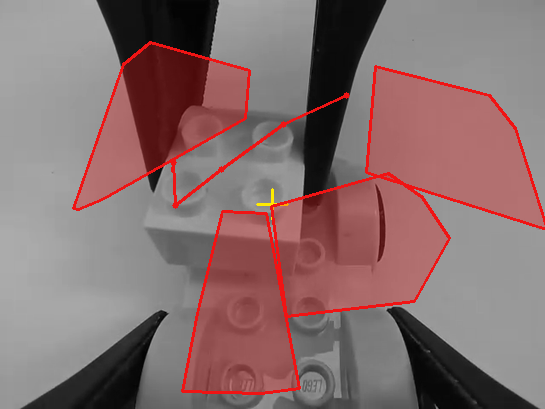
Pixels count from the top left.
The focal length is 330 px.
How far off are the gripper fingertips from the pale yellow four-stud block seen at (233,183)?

4.6 centimetres

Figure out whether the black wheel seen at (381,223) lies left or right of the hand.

Right

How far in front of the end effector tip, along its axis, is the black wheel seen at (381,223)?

1.5 centimetres

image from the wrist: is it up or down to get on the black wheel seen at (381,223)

Up

